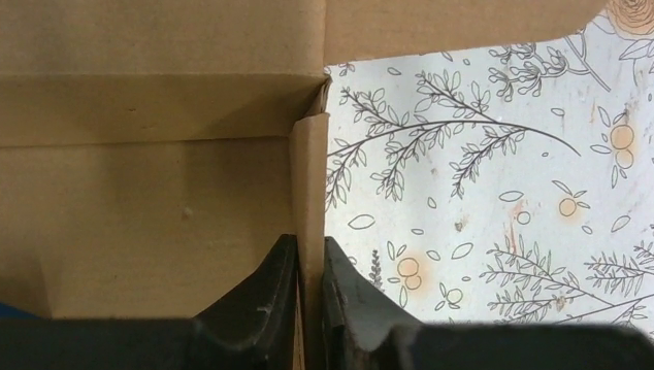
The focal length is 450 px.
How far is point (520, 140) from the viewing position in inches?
7.57

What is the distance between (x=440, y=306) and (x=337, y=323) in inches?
4.51

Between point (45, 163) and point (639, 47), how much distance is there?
0.25 metres

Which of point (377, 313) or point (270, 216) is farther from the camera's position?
point (270, 216)

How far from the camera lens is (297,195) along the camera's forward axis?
140 mm

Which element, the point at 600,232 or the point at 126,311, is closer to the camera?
the point at 126,311

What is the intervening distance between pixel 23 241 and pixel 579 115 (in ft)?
0.73

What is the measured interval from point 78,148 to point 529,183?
0.576 feet

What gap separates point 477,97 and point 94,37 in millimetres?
145

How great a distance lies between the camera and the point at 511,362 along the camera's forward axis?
0.104ft

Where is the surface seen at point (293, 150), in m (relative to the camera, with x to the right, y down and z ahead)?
(-0.011, -0.011, 0.144)

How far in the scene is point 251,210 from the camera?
6.17 inches

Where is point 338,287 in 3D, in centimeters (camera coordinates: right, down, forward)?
(0.2, 2.2, 9.6)

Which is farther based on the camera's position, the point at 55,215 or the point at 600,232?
the point at 600,232

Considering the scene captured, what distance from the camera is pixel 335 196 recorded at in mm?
172

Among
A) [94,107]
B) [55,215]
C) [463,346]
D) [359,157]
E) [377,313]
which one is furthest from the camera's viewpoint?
[359,157]

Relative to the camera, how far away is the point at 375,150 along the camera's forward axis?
176 millimetres

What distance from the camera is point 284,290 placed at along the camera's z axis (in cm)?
9.7

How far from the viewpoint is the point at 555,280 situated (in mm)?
197

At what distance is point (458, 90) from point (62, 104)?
143mm

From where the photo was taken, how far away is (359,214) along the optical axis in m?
0.17

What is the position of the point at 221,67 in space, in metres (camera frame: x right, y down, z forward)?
(-0.025, -0.028, 0.105)

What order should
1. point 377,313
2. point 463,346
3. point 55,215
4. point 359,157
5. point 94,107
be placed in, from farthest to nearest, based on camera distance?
1. point 359,157
2. point 55,215
3. point 94,107
4. point 377,313
5. point 463,346
